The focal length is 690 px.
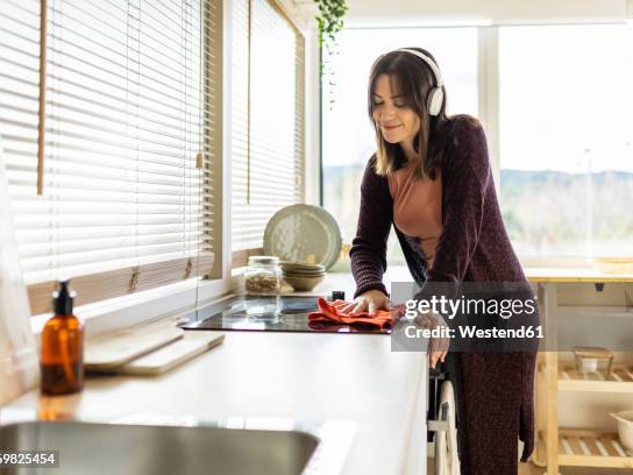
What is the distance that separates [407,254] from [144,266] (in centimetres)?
79

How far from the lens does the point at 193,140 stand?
2.02 meters

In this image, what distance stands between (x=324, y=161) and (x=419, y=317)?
6.48 feet

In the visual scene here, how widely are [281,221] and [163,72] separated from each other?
97cm

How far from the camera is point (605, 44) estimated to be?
332 centimetres

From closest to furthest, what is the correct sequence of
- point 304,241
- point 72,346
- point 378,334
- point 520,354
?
point 72,346
point 378,334
point 520,354
point 304,241

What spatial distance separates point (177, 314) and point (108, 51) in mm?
657

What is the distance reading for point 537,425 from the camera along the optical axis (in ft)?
10.1

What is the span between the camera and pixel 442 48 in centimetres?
342

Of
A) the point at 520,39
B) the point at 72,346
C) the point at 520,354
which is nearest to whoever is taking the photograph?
the point at 72,346

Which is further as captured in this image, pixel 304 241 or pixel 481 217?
pixel 304 241

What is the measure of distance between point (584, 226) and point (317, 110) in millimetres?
1442

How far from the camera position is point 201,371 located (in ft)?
3.82

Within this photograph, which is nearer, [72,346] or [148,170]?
[72,346]

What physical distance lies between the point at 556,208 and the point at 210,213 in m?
1.92

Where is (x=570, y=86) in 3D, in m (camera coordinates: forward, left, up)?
(3.35, -1.24, 0.73)

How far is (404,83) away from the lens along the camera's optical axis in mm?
1820

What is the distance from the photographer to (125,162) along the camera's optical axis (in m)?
1.60

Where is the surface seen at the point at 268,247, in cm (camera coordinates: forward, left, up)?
(263, 18, -4)

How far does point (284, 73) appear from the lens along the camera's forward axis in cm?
308

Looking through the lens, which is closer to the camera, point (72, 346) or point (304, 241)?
point (72, 346)

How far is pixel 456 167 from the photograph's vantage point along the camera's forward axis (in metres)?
1.77

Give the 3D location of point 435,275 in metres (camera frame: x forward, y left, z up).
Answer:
(1.64, -0.28, -0.09)
